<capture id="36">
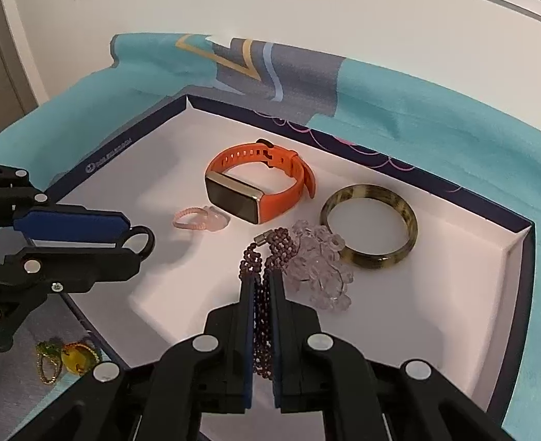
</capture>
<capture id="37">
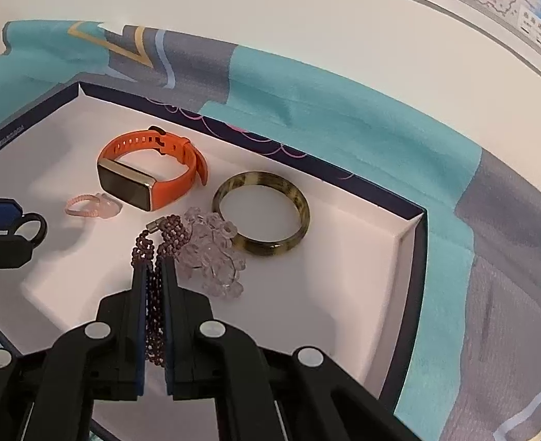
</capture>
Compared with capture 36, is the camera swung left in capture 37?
no

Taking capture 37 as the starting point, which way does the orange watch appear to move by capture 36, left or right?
right

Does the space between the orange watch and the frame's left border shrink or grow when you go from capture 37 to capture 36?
grow

